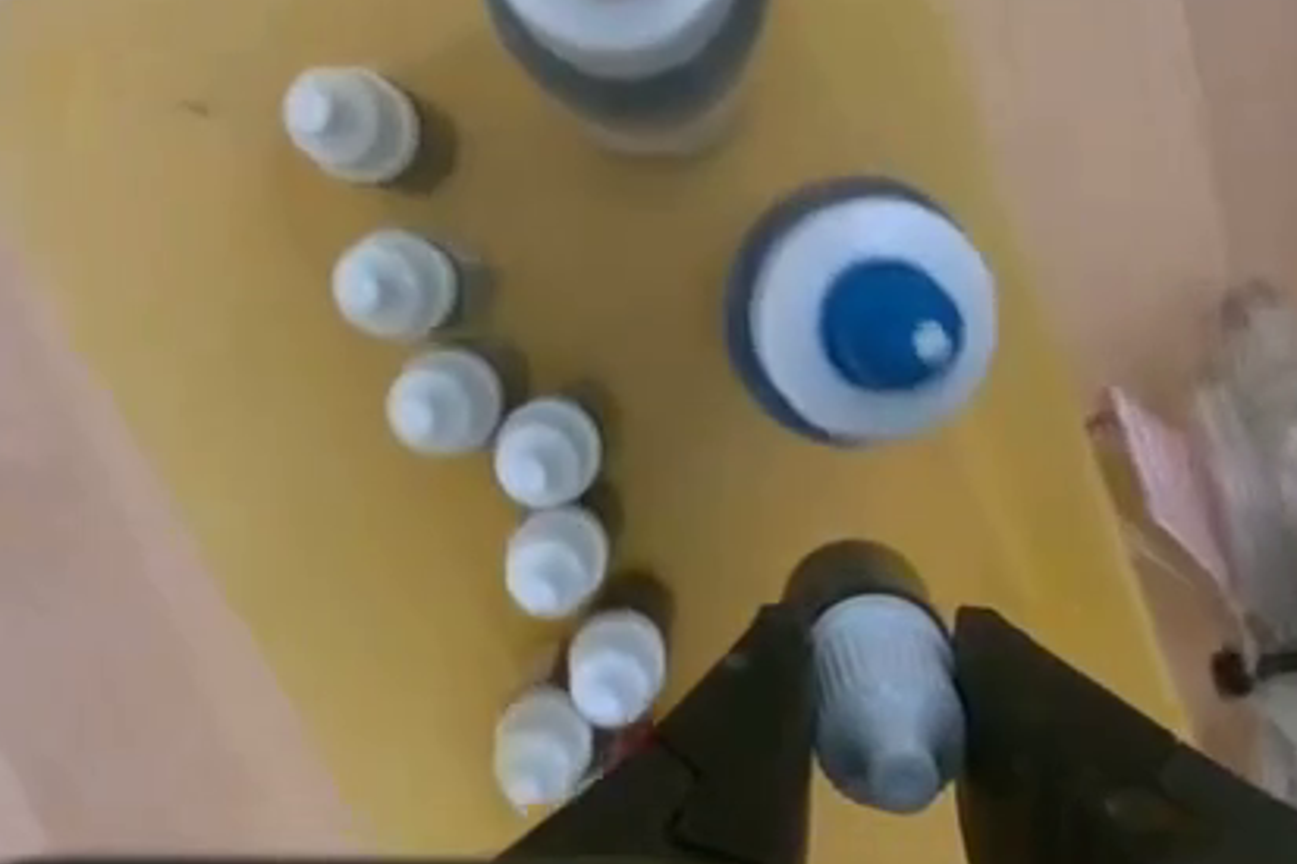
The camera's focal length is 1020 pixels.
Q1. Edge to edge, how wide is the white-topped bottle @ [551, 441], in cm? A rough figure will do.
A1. 2 cm

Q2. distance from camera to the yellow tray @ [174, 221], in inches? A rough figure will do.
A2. 8 in

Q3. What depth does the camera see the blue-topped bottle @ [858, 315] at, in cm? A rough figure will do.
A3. 11 cm

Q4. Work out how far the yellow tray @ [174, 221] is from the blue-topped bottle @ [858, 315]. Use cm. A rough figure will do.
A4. 16 cm

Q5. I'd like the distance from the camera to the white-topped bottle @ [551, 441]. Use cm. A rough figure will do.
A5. 18 cm

